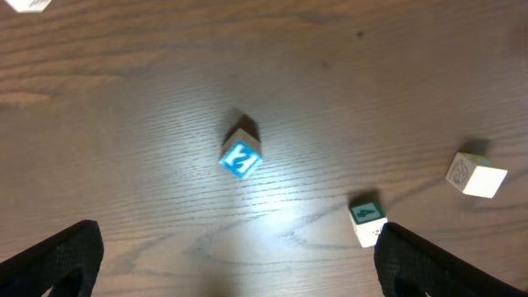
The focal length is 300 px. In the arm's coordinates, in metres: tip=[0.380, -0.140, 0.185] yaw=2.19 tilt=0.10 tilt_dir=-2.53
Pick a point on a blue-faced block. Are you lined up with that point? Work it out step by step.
Blue-faced block: pixel (240, 160)
Going straight down, the gripper lands at: (235, 94)
Gap right in the picture: about 0.005 m
Gap up in the picture: about -0.054 m
Picture right, in the arm's axes = (cos(yaw), sin(yaw)) = (cos(2.19), sin(2.19)) = (-0.580, 0.814)
Picture up, in the arm's axes = (-sin(yaw), cos(yaw)) = (-0.814, -0.580)
Move = gap right * picture right + gap up * picture up = 0.005 * (-0.580, 0.814) + (-0.054) * (-0.814, -0.580) = (0.041, 0.035) m
Goal = tip + move = (0.380, -0.140) + (0.041, 0.035) = (0.421, -0.105) m
Length of the move = sqrt(0.041^2 + 0.035^2) = 0.054 m
Lined up (within 0.02 m)? 0.054 >= 0.02, so no
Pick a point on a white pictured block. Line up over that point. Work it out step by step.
White pictured block: pixel (367, 215)
Going straight down, the gripper lands at: (235, 94)
Gap right in the picture: about 0.135 m
Gap up in the picture: about -0.119 m
Picture right, in the arm's axes = (cos(yaw), sin(yaw)) = (cos(2.19), sin(2.19)) = (-0.580, 0.814)
Picture up, in the arm's axes = (-sin(yaw), cos(yaw)) = (-0.814, -0.580)
Move = gap right * picture right + gap up * picture up = 0.135 * (-0.580, 0.814) + (-0.119) * (-0.814, -0.580) = (0.019, 0.179) m
Goal = tip + move = (0.380, -0.140) + (0.019, 0.179) = (0.399, 0.039) m
Length of the move = sqrt(0.019^2 + 0.179^2) = 0.180 m
Lined up before moving (within 0.02 m)? 0.180 >= 0.02, so no
